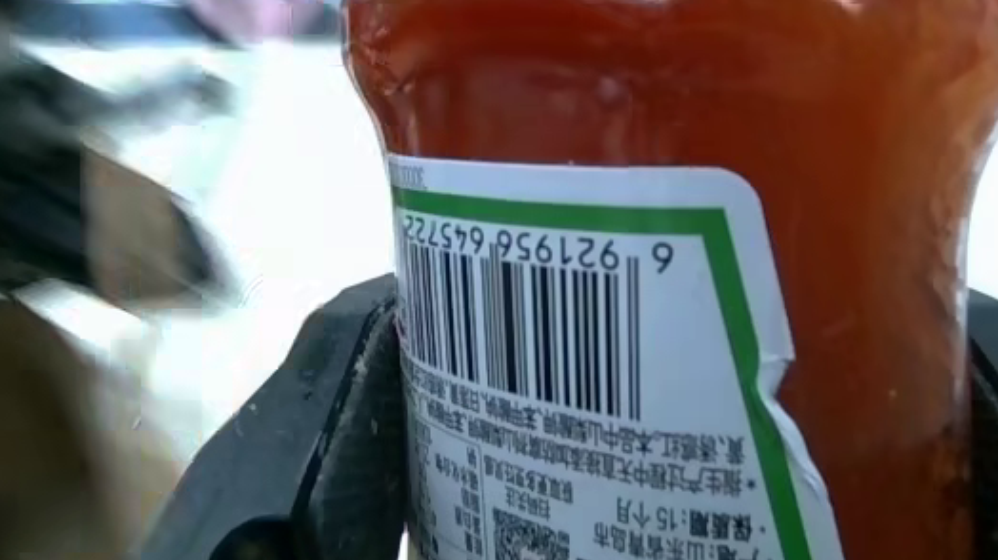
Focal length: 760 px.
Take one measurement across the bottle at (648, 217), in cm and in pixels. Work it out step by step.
True size: about 5.0 cm
Edges: (395, 217), (966, 217)
Apparent size = 966 - 395 = 571 px
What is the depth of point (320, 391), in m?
0.070
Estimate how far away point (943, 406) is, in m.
0.064
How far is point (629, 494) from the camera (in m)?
0.060
